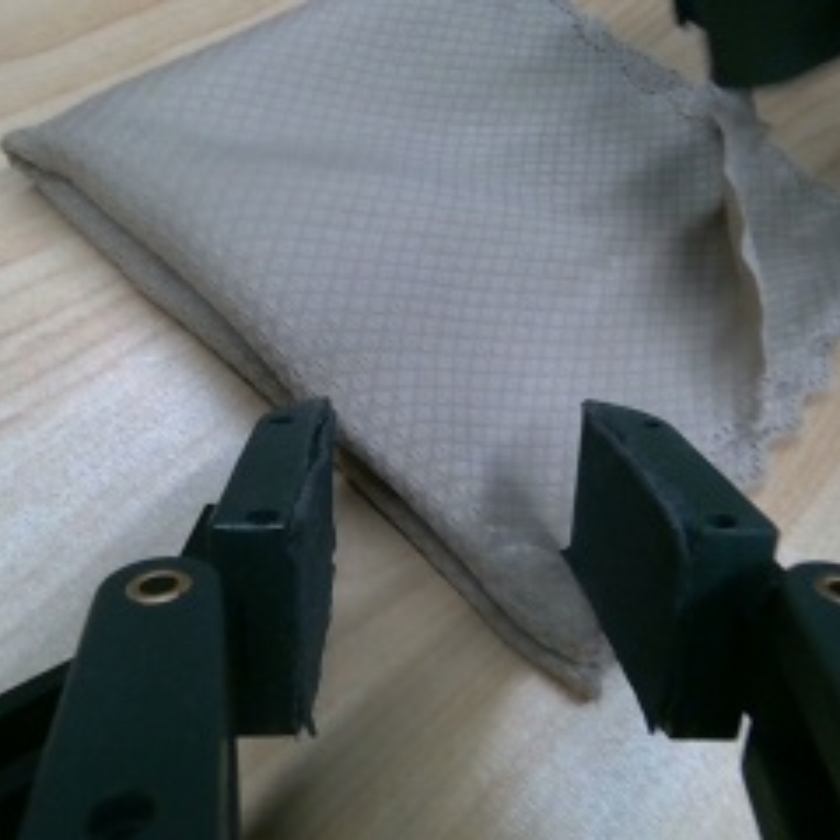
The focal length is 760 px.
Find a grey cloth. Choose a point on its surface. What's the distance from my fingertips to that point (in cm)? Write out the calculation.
Where the fingertips would meet: pixel (446, 471), depth ≈ 11.4 cm
Grey cloth: pixel (477, 229), depth ≈ 13.1 cm
Forward = object depth − fingertip depth = 13.1 − 11.4 = 1.7 cm
Right of the fingertips ≈ 0.7 cm
Down from the fingertips ≈ -4.0 cm
Straight-line distance = √(forward² + right² + down²) = √(1.7² + 0.7² + (-4.0)²) = 4.4 cm
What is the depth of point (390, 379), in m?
0.104
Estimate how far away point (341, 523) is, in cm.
10.4
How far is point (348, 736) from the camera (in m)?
0.099
